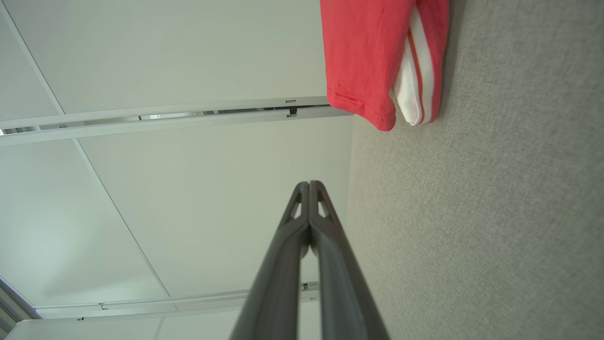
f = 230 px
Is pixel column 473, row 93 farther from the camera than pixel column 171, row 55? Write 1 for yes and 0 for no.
0
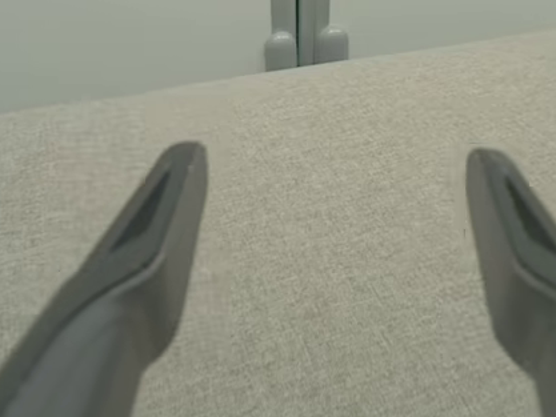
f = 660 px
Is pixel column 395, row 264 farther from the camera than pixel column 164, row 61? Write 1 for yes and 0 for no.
0
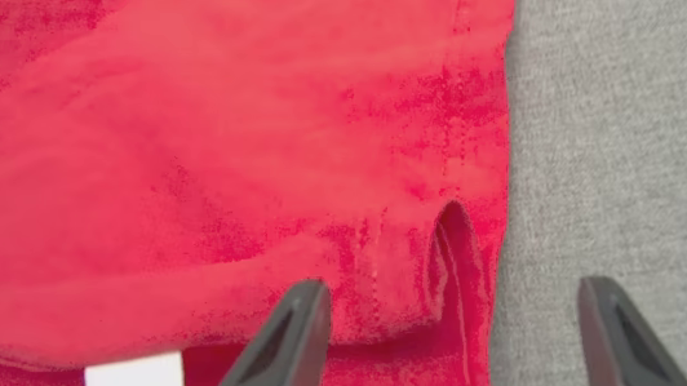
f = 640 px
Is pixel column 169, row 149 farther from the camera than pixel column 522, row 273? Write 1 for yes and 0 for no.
1
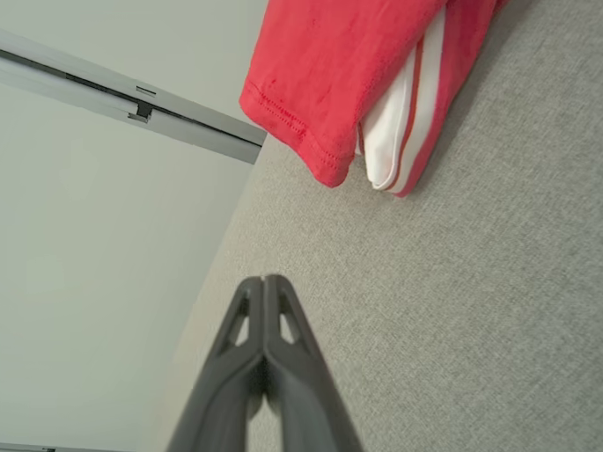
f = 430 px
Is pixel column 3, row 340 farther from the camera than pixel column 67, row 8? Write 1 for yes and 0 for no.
1
